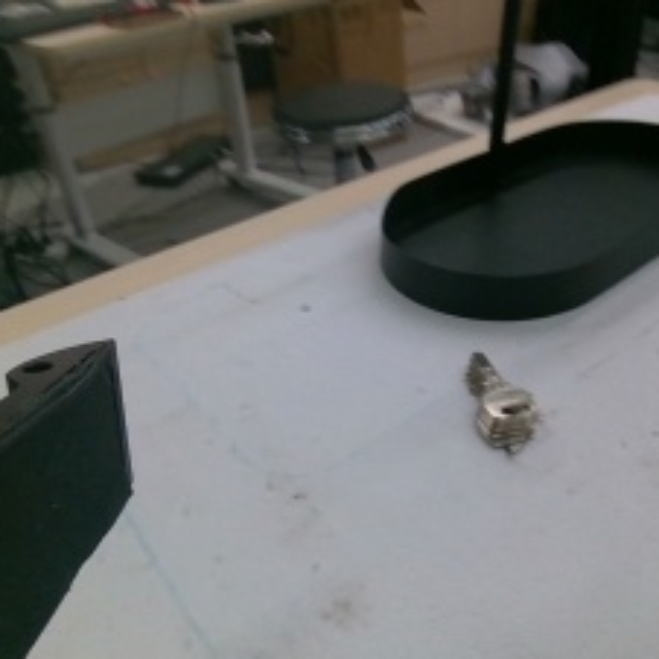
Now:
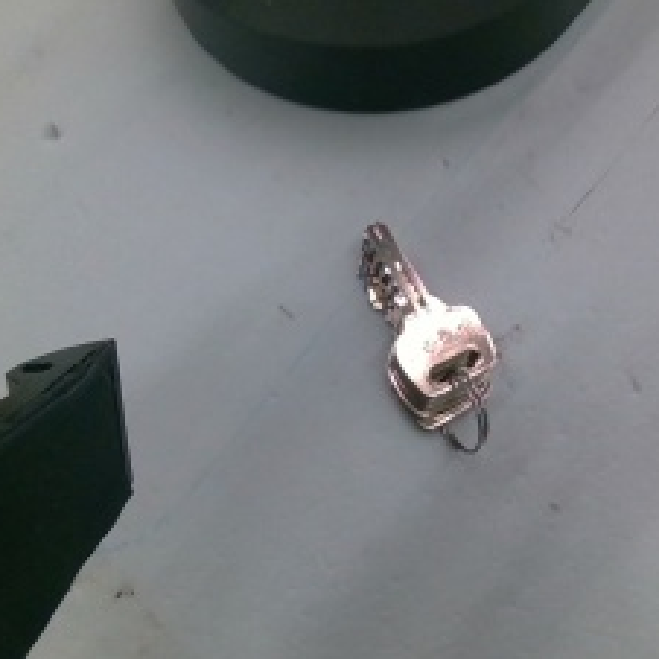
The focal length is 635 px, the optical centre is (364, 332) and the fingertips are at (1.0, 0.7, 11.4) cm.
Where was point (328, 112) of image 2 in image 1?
[457, 317]
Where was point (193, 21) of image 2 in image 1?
[390, 268]
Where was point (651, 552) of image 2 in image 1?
[632, 521]
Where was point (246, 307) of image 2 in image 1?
[398, 386]
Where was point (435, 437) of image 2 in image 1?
[500, 451]
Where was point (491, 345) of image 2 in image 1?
[537, 404]
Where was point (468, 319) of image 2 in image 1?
[525, 392]
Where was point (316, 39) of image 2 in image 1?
[458, 271]
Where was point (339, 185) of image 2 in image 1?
[458, 345]
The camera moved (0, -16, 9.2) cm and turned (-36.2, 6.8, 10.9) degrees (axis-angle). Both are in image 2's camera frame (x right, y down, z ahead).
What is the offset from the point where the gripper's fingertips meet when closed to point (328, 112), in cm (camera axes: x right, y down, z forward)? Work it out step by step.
Match in image 1: (457, 317)
Lens distortion: small
Corrected for the turn = (457, 317) rotated by (36.2, -6.8, -10.9) degrees = (341, -167)
Disparity in y = -167 − 112 = -279 px
Pixels from centre = -167 − 332 = -499 px
Depth = (focal length × move down − pixels from centre × move ahead) ÷ disparity = (635 × (-16) − (-499) × 9.2) ÷ (-279) = (-10160 − (-4590.8)) ÷ (-279) = -5569.2 ÷ (-279) = 20.0 cm
Right of the camera = (x − centre x) × depth ÷ focal length = (328 − 364) × 20.0 ÷ 635 = -1.1 cm
Down from the camera = (y − centre y) × depth ÷ focal length = (112 − 332) × 20.0 ÷ 635 = -6.9 cm
From the fingertips = (right, down, depth) − fingertips = (-1.1, -6.9, 20.0) − (1.0, 0.7, 11.4) = (-2.1, -7.6, 8.6) cm
If I closed now, would that point be between the fingertips? no
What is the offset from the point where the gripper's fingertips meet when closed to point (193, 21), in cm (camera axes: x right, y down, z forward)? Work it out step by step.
Match in image 1: (390, 268)
Lens distortion: small
Corrected for the turn = (390, 268) rotated by (36.2, -6.8, -10.9) degrees = (243, -235)
Disparity in y = -235 − 21 = -256 px
Pixels from centre = -235 − 332 = -567 px
Depth = (focal length × move down − pixels from centre × move ahead) ÷ disparity = (635 × (-16) − (-567) × 9.2) ÷ (-256) = (-10160 − (-5216.4)) ÷ (-256) = -4943.6 ÷ (-256) = 19.3 cm
Right of the camera = (x − centre x) × depth ÷ focal length = (193 − 364) × 19.3 ÷ 635 = -5.2 cm
Down from the camera = (y − centre y) × depth ÷ focal length = (21 − 332) × 19.3 ÷ 635 = -9.5 cm
From the fingertips = (right, down, depth) − fingertips = (-5.2, -9.5, 19.3) − (1.0, 0.7, 11.4) = (-6.2, -10.2, 7.9) cm
If I closed now, would that point be between the fingertips? no
